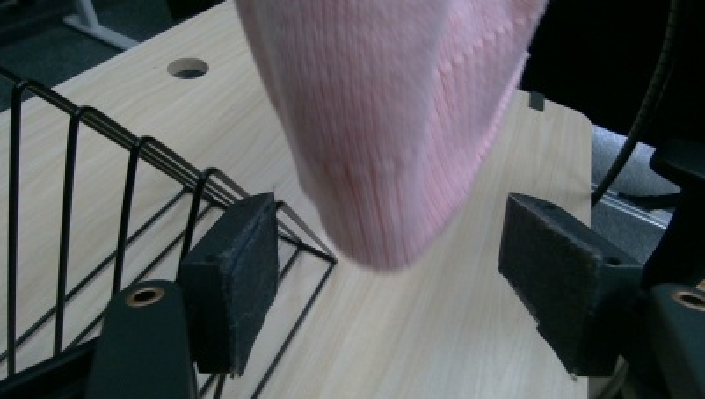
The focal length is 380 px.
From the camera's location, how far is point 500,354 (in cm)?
30.6

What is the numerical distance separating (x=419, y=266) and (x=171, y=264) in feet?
0.697

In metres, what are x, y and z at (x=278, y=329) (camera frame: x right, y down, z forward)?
(-0.056, 0.100, 0.293)

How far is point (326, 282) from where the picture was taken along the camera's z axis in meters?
0.325

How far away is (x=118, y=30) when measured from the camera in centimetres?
178.1

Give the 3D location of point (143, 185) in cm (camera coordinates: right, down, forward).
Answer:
(-19.8, -1.3, 36.2)

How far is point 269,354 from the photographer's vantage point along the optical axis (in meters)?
0.281

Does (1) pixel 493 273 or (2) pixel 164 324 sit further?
(1) pixel 493 273

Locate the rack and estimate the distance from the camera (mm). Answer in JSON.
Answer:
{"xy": [90, 203], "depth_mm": 343}

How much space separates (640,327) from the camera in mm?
65

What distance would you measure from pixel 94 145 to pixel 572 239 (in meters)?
0.440

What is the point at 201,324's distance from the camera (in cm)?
6.9

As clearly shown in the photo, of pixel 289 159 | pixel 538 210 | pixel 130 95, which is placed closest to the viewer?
pixel 538 210

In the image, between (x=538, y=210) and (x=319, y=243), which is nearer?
(x=538, y=210)

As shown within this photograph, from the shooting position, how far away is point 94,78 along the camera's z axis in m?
0.453

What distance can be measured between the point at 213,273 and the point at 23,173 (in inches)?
15.80

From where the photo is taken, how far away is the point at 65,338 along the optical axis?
0.880ft

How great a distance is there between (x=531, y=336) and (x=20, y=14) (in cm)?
239.9
